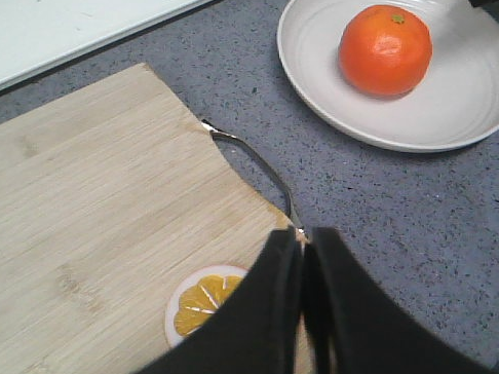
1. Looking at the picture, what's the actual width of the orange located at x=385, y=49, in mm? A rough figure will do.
Around 69 millimetres
